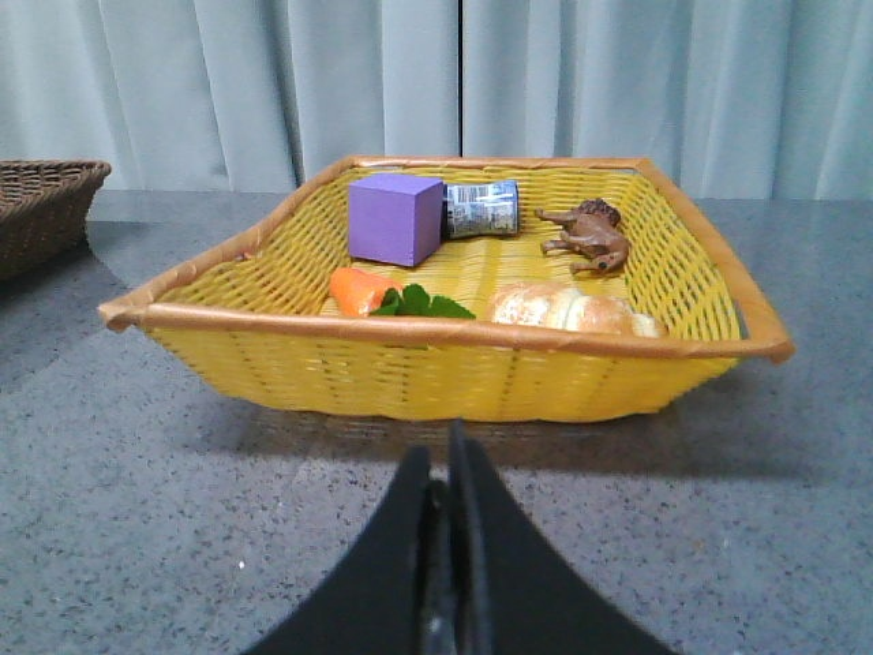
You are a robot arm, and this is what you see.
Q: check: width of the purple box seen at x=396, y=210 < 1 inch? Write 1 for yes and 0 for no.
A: 0
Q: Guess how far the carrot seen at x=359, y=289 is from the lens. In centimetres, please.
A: Roughly 38.8 centimetres.
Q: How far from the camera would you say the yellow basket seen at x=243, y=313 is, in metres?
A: 0.281 metres.
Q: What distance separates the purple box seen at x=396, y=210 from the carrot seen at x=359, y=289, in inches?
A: Straight line: 5.6 inches.
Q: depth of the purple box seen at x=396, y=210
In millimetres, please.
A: Somewhere near 514 millimetres.
